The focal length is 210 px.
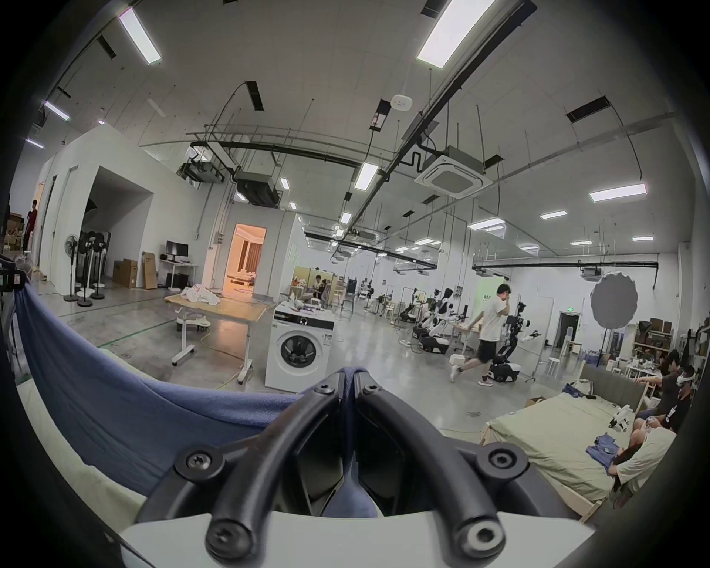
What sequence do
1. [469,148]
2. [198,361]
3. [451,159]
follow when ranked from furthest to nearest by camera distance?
[469,148] > [451,159] > [198,361]

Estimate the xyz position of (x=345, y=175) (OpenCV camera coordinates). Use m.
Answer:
(-0.368, -4.166, 7.377)

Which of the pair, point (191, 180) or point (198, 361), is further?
point (191, 180)

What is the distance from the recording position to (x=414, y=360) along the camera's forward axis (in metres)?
3.909

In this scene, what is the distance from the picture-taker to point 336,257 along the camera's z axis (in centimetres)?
851.5

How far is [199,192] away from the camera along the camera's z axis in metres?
5.035

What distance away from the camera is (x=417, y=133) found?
8.388 feet

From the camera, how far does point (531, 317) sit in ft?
10.592

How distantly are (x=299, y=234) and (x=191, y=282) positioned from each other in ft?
13.995

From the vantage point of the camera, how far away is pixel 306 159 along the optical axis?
21.661ft

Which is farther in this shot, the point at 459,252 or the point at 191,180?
the point at 459,252

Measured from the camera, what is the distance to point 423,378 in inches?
118.48

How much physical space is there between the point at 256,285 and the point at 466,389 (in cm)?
636.7

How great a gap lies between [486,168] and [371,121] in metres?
3.383

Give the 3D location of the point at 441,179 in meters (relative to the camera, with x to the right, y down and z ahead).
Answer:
(1.491, -1.809, 3.157)

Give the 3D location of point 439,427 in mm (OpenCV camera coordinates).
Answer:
(847, 1445, 1693)

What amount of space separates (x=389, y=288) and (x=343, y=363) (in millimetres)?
5600

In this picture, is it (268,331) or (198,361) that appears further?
(268,331)

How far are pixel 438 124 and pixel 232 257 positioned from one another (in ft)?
24.050

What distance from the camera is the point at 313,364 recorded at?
195.0cm

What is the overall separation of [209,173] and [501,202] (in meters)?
9.382

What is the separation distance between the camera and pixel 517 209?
5881 mm

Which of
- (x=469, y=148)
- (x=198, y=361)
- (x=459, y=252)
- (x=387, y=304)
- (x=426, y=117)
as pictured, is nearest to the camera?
(x=198, y=361)
